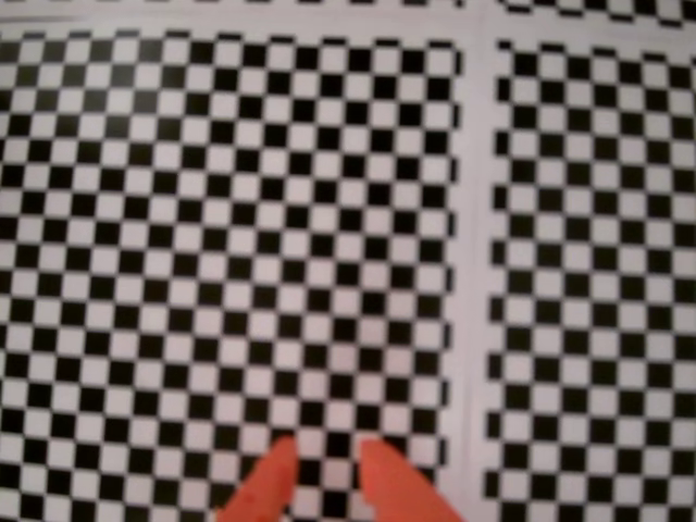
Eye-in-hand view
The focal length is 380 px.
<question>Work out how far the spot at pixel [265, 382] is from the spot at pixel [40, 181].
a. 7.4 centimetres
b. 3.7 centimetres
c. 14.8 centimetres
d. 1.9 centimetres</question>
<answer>a</answer>
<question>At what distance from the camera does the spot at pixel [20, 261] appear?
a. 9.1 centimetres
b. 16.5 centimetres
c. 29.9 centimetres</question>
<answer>a</answer>
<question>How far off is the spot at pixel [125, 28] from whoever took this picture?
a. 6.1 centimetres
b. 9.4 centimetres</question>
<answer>b</answer>
